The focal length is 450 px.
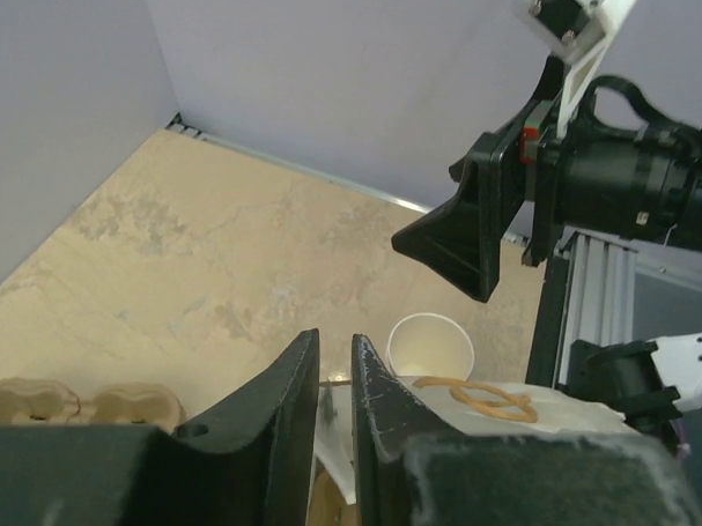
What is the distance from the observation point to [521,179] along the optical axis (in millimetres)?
237

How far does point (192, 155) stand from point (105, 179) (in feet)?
0.467

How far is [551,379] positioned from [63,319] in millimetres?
644

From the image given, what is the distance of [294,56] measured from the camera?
0.666m

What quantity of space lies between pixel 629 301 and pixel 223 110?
728 millimetres

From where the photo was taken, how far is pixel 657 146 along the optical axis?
220 mm

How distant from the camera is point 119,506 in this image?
0.098 ft

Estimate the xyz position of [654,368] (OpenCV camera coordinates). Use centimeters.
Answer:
(29.2, 10.1, 42.3)

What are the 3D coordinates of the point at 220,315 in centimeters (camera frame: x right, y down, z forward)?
(-17.5, 7.0, 60.7)

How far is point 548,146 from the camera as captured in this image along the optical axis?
218mm

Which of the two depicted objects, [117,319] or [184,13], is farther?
[184,13]

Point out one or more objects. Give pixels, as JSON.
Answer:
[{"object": "tan twisted handle", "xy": [480, 395]}]

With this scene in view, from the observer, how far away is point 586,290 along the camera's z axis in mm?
652

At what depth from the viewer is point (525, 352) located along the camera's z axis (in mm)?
598

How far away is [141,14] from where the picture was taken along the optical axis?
27.46 inches

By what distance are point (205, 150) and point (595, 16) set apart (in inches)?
27.54

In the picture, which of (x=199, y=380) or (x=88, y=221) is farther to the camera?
(x=88, y=221)

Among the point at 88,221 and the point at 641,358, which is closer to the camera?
the point at 641,358
